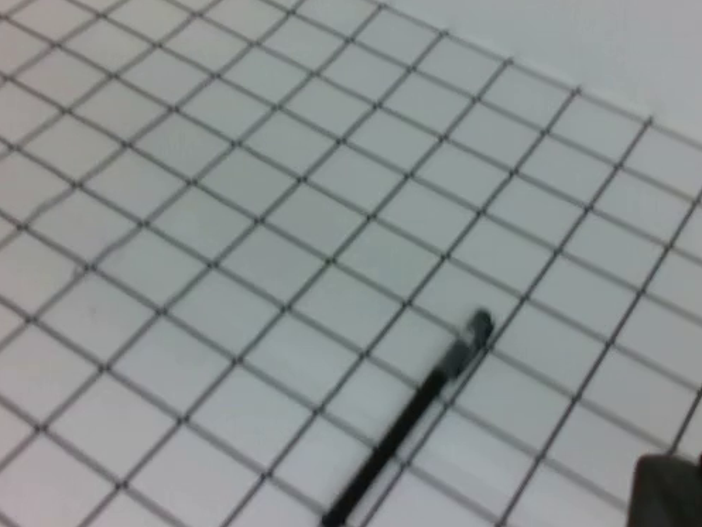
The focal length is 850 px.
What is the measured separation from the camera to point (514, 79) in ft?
1.781

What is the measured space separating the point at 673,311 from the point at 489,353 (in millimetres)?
101

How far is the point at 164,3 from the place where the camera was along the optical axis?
1.846 feet

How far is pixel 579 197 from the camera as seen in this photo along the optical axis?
0.488 meters

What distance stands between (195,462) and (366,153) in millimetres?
210

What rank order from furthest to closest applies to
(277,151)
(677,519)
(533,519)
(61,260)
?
(277,151), (61,260), (533,519), (677,519)

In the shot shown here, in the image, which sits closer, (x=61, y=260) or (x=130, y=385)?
(x=130, y=385)

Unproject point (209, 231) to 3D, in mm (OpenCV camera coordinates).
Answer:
(-75, -17, 458)

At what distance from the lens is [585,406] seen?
40.6 centimetres

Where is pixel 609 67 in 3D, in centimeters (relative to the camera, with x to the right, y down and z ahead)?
(15.4, -11.7, 51.5)

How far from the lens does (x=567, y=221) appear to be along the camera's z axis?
47.7 centimetres

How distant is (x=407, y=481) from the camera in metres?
0.378

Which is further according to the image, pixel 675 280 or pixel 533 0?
pixel 533 0

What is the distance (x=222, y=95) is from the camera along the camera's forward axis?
521 mm

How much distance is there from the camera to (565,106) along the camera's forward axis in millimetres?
531

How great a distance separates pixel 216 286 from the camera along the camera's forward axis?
1.431 ft

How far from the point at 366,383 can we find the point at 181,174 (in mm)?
166

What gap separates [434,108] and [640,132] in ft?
0.408

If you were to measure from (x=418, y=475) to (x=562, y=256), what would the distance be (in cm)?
15.3

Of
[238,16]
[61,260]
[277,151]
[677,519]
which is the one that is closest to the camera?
[677,519]

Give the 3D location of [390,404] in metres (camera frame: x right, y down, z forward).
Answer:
(0.019, 0.067, 0.401)

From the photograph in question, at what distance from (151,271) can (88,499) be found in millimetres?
122
